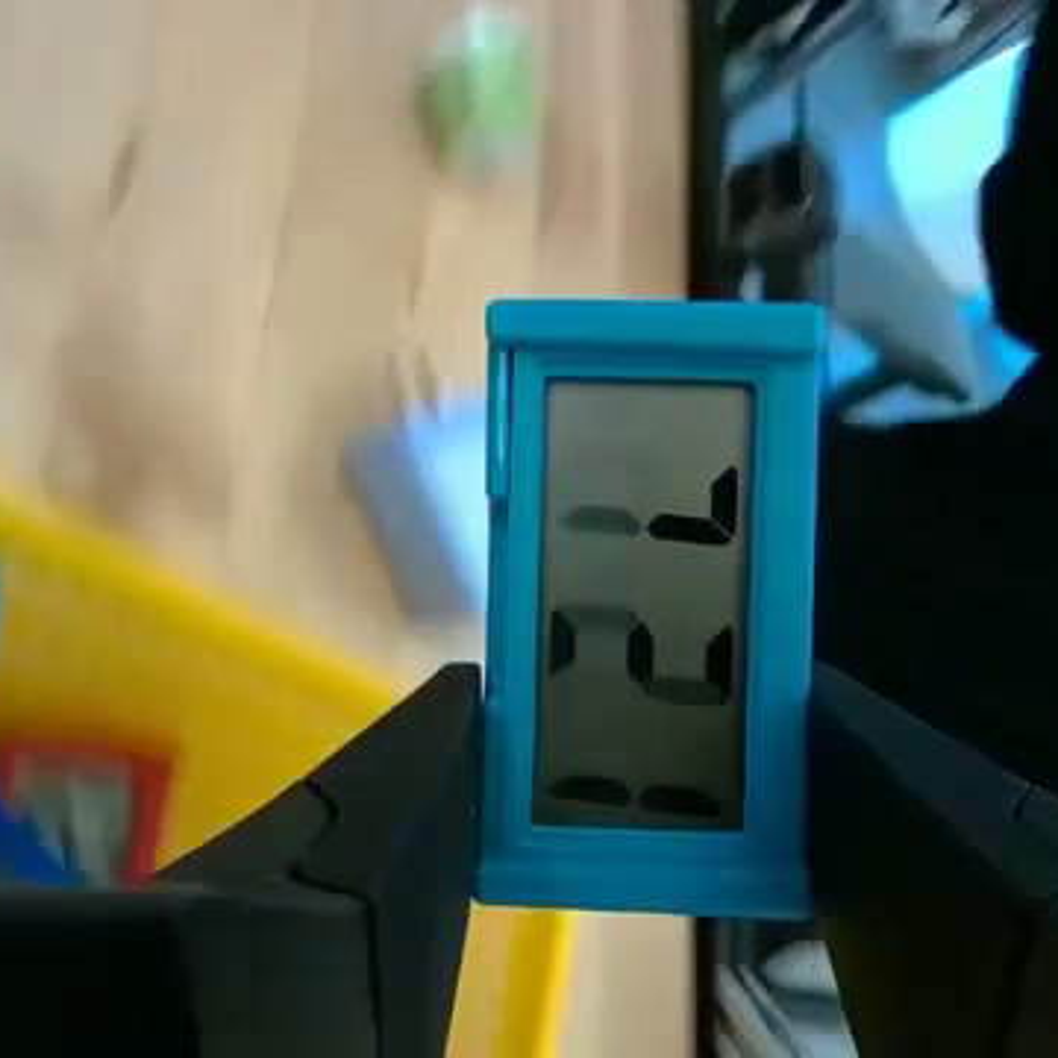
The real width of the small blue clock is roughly 1.3 inches.
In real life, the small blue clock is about 2.4 inches long.
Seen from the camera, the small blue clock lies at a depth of 3.9 inches.
